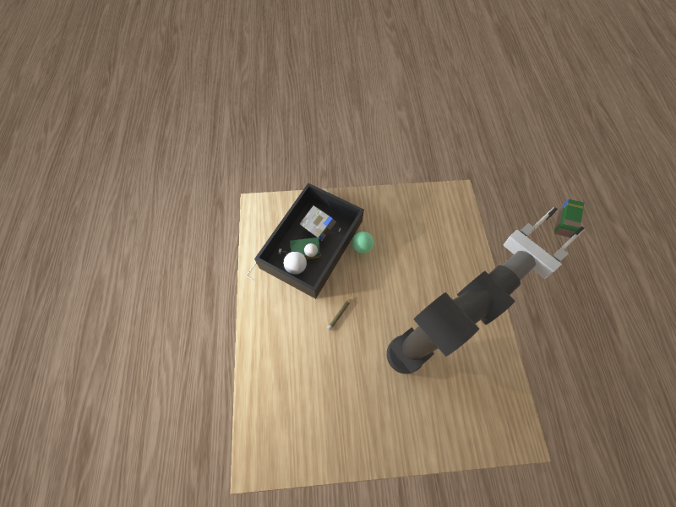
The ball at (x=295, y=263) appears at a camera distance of 99 cm.
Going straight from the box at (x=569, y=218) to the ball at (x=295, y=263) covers 67 cm.
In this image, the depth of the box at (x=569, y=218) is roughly 74 cm.
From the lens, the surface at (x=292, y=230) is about 112 cm away.
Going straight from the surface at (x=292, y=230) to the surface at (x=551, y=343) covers 152 cm.
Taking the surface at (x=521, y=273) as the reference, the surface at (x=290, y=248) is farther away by 38 cm.
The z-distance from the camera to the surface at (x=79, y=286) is 189 cm.
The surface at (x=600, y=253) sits 202 cm from the camera.
